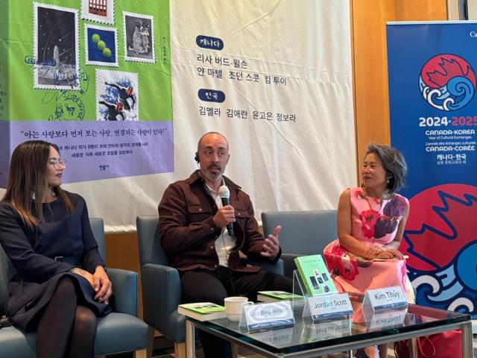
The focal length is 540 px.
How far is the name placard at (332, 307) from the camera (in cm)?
196.2
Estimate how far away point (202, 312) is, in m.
2.02
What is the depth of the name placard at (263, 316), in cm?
183.1
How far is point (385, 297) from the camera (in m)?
2.12
